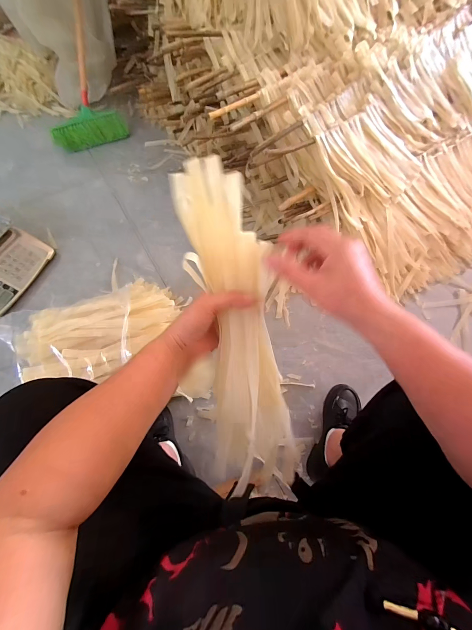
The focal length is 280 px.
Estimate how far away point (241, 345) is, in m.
0.321
